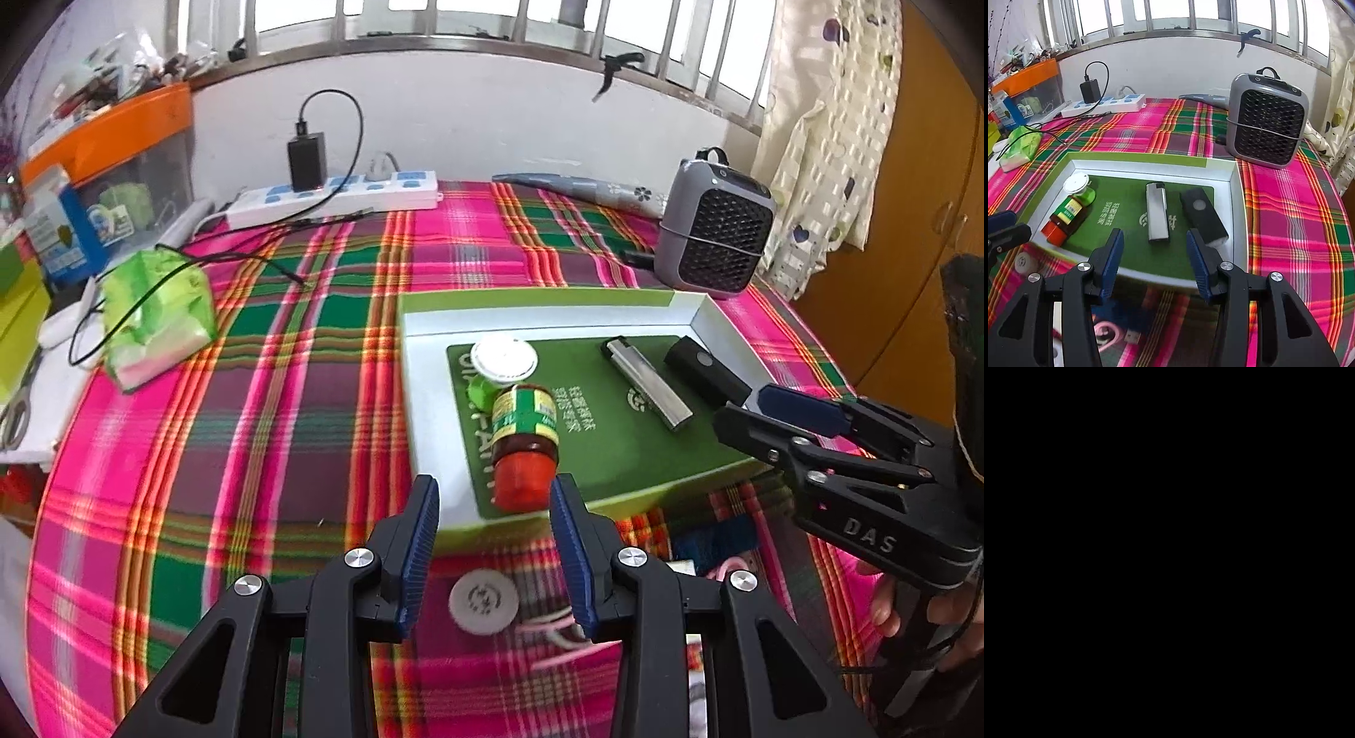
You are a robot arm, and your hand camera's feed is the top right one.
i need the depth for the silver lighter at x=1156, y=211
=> approx. 18.1 cm
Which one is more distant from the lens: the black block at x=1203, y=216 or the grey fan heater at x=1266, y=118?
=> the grey fan heater
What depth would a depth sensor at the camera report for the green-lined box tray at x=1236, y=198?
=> approx. 18.1 cm
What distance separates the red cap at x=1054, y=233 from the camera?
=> approx. 14.2 cm
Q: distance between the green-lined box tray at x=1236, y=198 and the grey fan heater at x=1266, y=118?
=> approx. 11.3 cm
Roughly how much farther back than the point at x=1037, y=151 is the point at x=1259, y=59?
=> approx. 10.7 cm
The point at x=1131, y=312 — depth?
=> approx. 10.7 cm
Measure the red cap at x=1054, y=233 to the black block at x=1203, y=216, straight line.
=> approx. 15.1 cm
